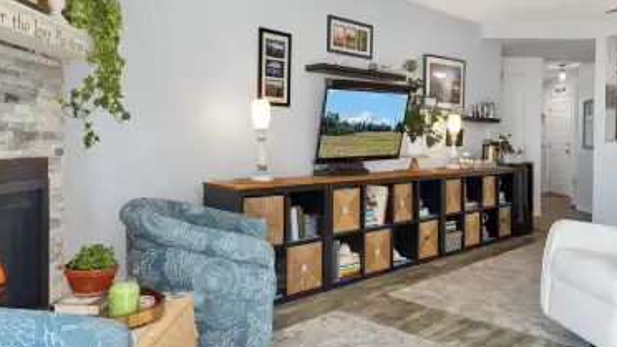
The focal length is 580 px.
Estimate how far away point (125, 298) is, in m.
2.074
